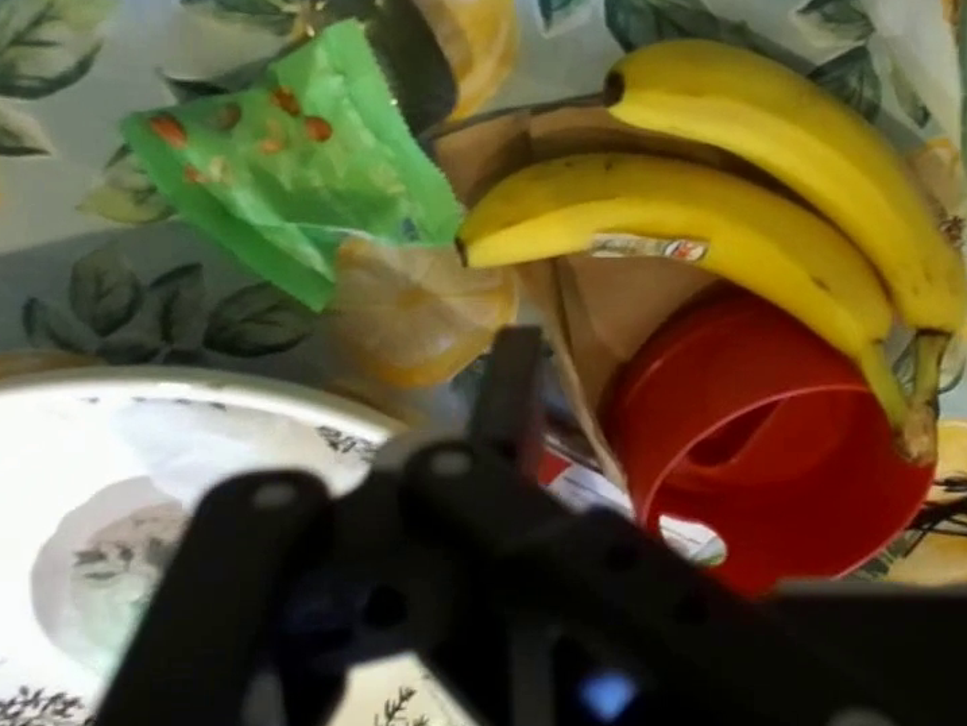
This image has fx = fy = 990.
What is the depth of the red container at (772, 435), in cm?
43.0
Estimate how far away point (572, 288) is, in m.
0.389
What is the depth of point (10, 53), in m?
0.324
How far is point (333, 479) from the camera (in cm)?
40.7
